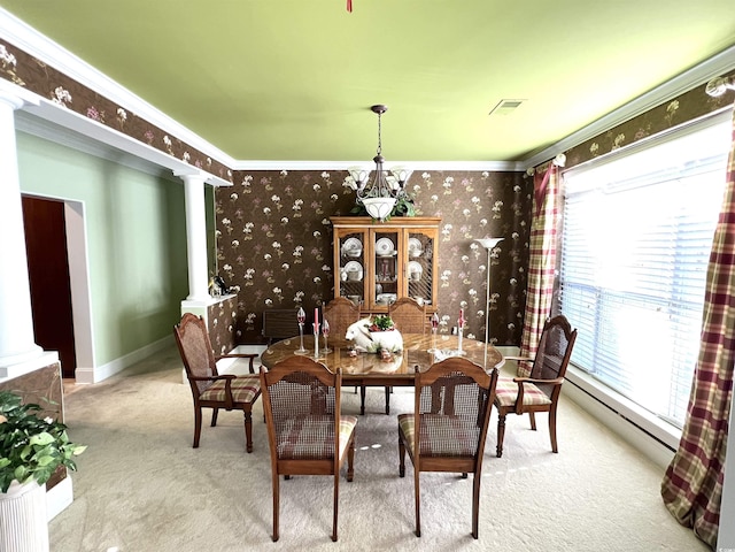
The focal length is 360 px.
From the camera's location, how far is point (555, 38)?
1.81 meters

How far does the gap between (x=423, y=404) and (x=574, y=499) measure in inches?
45.8

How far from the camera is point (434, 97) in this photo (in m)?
2.50

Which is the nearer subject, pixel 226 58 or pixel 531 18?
pixel 531 18

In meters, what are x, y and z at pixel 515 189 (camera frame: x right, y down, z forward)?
(1.84, -1.08, 4.46)

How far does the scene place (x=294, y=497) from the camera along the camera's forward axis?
6.80 ft

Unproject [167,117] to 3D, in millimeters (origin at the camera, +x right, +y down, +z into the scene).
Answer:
(-1637, -1290, 2914)

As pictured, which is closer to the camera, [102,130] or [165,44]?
[165,44]

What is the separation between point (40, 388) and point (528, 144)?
4278mm

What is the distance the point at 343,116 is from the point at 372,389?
2510 millimetres

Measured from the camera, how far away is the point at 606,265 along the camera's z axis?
313 cm

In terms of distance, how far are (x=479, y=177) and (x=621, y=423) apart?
298cm

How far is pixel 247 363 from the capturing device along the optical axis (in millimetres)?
4355

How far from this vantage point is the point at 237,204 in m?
4.50

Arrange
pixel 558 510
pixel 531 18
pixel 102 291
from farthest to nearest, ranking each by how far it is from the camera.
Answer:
pixel 102 291, pixel 558 510, pixel 531 18

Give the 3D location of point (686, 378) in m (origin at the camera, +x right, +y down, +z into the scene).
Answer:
(2.11, 0.68, 2.36)

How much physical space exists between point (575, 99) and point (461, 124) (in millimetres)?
857

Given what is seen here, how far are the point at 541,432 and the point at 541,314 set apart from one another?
1.41 metres

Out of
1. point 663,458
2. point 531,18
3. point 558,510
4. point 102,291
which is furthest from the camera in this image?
point 102,291

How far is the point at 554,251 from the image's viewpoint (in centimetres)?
372

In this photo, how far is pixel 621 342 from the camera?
2949 millimetres

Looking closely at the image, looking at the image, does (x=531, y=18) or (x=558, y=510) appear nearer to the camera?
(x=531, y=18)

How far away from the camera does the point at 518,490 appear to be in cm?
212
